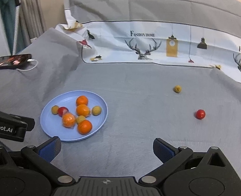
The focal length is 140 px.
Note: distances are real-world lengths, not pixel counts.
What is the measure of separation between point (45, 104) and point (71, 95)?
9.3 centimetres

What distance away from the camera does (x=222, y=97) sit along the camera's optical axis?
1.525 feet

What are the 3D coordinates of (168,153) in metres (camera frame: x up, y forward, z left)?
(-0.042, 0.101, -0.039)

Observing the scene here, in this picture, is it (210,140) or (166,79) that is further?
(166,79)

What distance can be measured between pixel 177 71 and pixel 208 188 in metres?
0.610

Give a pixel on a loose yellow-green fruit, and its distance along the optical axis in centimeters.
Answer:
(178, 89), 48.8 centimeters

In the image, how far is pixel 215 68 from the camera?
0.562 metres

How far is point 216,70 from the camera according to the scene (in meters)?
0.556

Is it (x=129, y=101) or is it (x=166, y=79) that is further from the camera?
(x=166, y=79)

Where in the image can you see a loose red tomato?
(200, 114)

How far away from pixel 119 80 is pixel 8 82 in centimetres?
39.8

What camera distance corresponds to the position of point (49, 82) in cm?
44.3

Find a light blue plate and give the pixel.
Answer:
(48,127)

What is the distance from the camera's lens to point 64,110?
0.390 m

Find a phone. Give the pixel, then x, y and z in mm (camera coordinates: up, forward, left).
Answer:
[12,61], at (127, 354, 350)

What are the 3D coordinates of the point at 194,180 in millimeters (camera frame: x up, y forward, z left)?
(-37, 51, -35)

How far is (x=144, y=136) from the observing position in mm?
358

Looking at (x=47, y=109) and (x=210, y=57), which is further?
(x=210, y=57)

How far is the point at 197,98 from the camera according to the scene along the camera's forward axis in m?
0.469

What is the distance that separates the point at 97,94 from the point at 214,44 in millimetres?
649

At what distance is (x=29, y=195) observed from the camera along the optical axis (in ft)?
0.121
